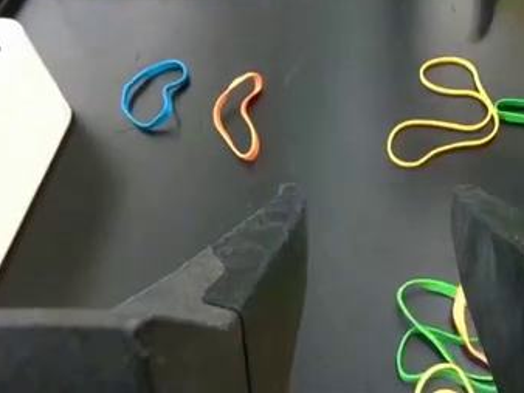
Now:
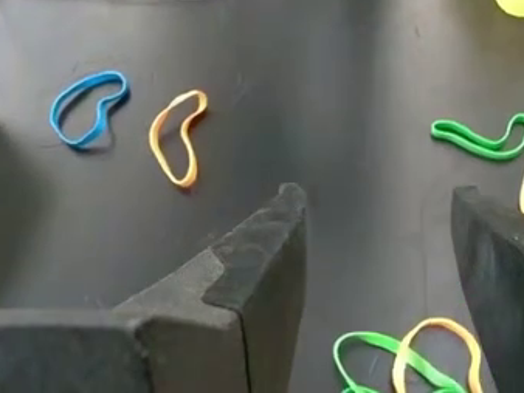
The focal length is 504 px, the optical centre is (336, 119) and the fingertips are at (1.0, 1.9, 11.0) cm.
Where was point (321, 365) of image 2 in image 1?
[382, 314]
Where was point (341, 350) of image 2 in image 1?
[404, 296]
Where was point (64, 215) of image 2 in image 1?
[138, 194]
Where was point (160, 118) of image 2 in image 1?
[221, 99]
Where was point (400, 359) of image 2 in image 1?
[458, 303]
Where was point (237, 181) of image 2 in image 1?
[296, 153]
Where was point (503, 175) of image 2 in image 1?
out of view
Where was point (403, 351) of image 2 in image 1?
[460, 296]
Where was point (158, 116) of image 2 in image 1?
[220, 98]
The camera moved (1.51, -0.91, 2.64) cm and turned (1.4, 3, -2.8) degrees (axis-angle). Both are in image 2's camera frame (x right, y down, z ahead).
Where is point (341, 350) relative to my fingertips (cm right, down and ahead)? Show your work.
Match in image 1: (404, 296)
Lens distortion: small
With the camera's turn undone = (404, 296) rotated by (-1.4, -3, 2.8) degrees = (369, 311)
Disparity in y = 311 - 350 = -39 px
Pixels from centre = 311 - 119 = 192 px
Depth = (focal length × move down - pixels from centre × move ahead) / disparity = (504 × (-0.91) - 192 × 2.64) / (-39) = (-458.64 - 506.88) / (-39) = -965.52 / (-39) = 24.8 cm
Right of the camera = (x - centre x) × depth / focal length = (341 - 336) × 24.8 / 504 = 0.2 cm
Down from the camera = (y - centre y) × depth / focal length = (350 - 119) × 24.8 / 504 = 11.4 cm
Offset = (right, down, depth) - fingertips = (0.2, 11.4, 24.8) - (1.0, 1.9, 11.0) = (-0.8, 9.5, 13.8) cm
Would closing now pinch that exact spot? no
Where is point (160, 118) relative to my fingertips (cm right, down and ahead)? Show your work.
Match in image 1: (221, 99)
Lens distortion: small
With the camera's turn undone = (221, 99) rotated by (-1.4, -3, 2.8) degrees = (194, 105)
Disparity in x = 194 - 160 = 34 px
Pixels from centre = 194 - 336 = -142 px
Depth = (focal length × move right - pixels from centre × move ahead) / disparity = (504 × 1.51 - (-142) × 2.64) / 34 = (761.04 - (-374.88)) / 34 = 1135.92 / 34 = 33.4 cm
Right of the camera = (x - centre x) × depth / focal length = (160 - 336) × 33.4 / 504 = -11.7 cm
Down from the camera = (y - centre y) × depth / focal length = (118 - 119) × 33.4 / 504 = -0.1 cm
Offset = (right, down, depth) - fingertips = (-11.7, -0.1, 33.4) - (1.0, 1.9, 11.0) = (-12.7, -2.0, 22.4) cm
Would closing now pinch that exact spot? no
